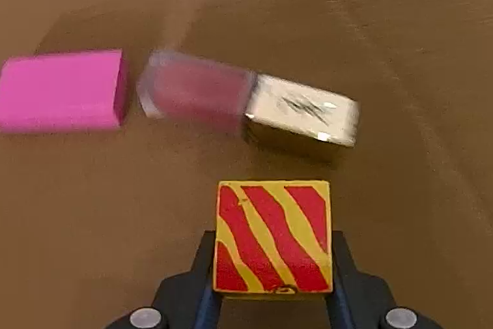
Would the test x > width / 2 evaluate to true for the pink box located at [60, 89]? no
Relative to the pink box located at [60, 89], is the camera's pointing error a leftward one? no
